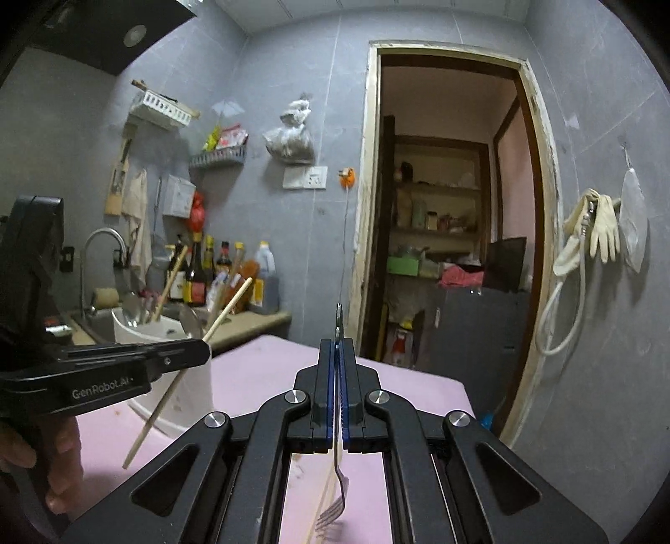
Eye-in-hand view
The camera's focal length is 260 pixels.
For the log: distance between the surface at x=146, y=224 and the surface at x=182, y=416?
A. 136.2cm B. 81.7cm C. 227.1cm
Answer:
B. 81.7cm
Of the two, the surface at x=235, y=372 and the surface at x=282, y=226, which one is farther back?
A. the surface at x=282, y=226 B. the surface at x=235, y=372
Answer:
A. the surface at x=282, y=226
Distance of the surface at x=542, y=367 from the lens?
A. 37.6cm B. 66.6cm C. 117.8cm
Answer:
B. 66.6cm
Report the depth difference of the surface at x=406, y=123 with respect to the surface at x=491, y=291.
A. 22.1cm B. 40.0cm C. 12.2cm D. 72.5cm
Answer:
D. 72.5cm
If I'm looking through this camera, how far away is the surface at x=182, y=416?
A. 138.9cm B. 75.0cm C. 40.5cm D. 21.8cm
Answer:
D. 21.8cm
